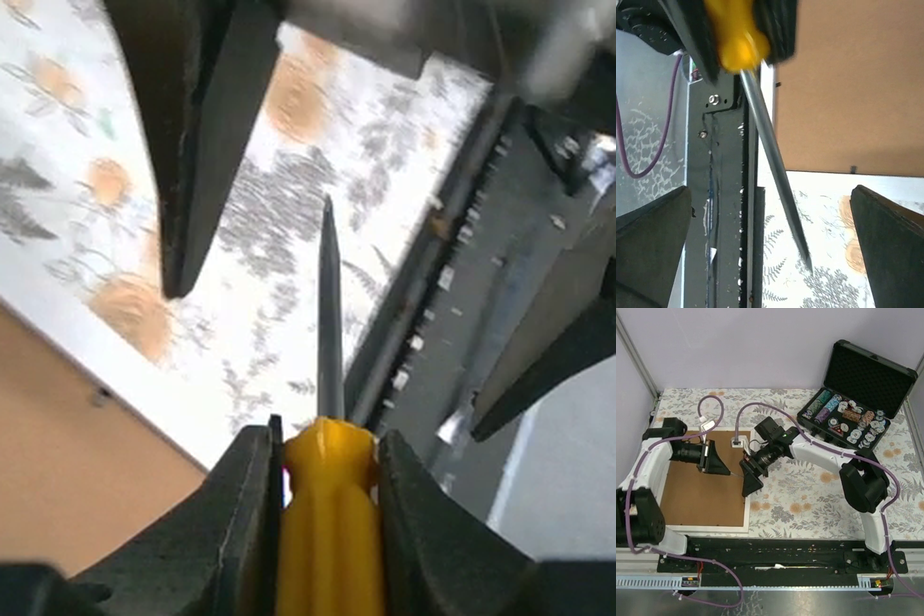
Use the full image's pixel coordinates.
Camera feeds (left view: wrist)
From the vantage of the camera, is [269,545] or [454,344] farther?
[454,344]

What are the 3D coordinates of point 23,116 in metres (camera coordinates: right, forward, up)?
(-0.104, 0.304, 0.070)

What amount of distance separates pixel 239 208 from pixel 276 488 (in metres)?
0.27

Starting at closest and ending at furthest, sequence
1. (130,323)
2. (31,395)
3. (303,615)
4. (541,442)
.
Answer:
(303,615)
(31,395)
(130,323)
(541,442)

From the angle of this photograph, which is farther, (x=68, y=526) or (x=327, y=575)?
(x=68, y=526)

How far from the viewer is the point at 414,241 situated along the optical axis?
18.31 inches

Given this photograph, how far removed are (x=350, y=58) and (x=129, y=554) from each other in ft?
1.26

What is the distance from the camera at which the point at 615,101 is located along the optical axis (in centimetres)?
14.2

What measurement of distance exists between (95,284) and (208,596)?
0.26m

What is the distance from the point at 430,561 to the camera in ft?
0.27

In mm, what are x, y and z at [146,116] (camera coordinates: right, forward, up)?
(-35, 178, 41)

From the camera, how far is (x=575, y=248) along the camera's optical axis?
0.20 m

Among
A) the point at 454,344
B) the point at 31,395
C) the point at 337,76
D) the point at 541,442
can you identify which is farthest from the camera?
the point at 541,442

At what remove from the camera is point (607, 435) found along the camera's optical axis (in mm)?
617

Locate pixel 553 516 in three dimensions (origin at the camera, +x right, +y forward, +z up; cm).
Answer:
(17.0, 55.1, -14.5)

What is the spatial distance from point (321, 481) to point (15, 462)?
0.19m

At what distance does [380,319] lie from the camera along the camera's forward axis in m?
0.44

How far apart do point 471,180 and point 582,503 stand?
0.841ft

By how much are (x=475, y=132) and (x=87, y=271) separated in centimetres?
29.0

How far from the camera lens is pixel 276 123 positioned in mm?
395

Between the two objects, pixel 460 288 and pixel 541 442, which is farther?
pixel 541 442

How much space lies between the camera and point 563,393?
1.876ft

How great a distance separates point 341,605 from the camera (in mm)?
96
